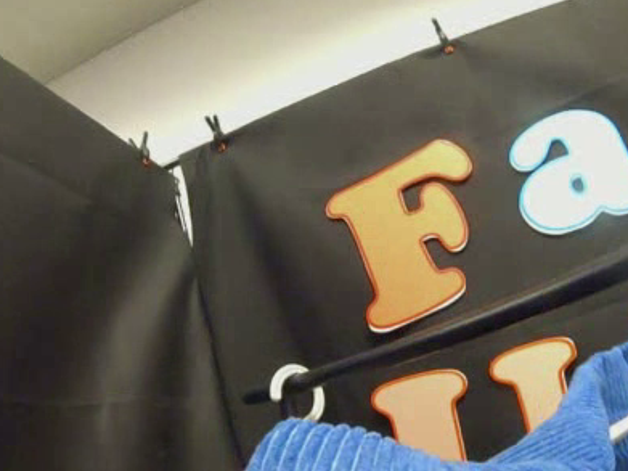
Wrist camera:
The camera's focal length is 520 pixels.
Query: What's the 3D distance the spot at pixel (199, 351) to the spot at pixel (142, 291)? In mm, please. Digits only.
Result: 169
Query: please estimate depth for the spot at pixel (275, 65)
In mm, please. Digits only.
Result: 2005
Query: Estimate the depth separation of the spot at pixel (8, 45) relative to the spot at pixel (411, 225). In mm, please. Digits only.
Result: 1222
Query: Is the spot at pixel (191, 71) nearer the camera than the spot at pixel (199, 351), or is it the reverse?
Result: spot at pixel (199, 351)
Query: Depth-wise, which is further back, the spot at pixel (294, 188) or the spot at pixel (142, 291)?
Result: spot at pixel (294, 188)
Query: Please give distance of the spot at pixel (275, 65) from the spot at pixel (8, 45). In mm, please. Digits only.
Result: 1397
